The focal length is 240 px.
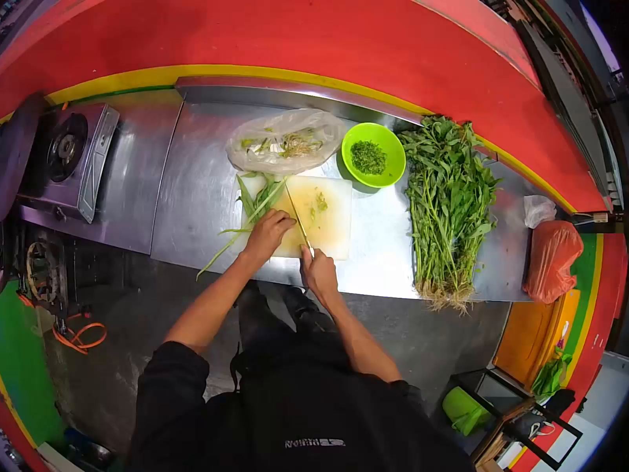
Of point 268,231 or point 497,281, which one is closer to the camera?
point 268,231

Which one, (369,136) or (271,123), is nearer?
(271,123)

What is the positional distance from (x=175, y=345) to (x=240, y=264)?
0.693ft

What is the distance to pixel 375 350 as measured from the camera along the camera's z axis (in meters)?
0.421

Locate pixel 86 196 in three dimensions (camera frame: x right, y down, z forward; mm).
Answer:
(-635, -114, 441)

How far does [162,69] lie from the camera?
0.447 metres

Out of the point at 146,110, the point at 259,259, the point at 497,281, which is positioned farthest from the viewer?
the point at 497,281

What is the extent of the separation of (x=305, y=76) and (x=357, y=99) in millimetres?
147

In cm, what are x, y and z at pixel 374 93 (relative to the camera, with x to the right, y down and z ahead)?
(16.1, -36.2, 52.8)

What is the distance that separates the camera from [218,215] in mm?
571

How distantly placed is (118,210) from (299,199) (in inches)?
21.42

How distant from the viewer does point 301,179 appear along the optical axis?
0.601 m

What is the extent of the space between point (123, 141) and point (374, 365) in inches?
35.75

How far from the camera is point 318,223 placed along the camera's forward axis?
1.976 feet

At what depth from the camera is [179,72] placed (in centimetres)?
45.4

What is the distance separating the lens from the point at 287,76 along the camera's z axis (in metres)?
0.508

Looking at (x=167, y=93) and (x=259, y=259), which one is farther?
(x=167, y=93)

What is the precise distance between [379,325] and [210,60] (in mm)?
1701

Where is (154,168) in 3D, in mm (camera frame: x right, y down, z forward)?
(-445, -193, 551)

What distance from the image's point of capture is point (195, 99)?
1.822 ft

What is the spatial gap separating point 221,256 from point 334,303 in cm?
29.7

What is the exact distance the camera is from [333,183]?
24.08 inches

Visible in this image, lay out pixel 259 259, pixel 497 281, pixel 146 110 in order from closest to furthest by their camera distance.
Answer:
pixel 259 259
pixel 146 110
pixel 497 281
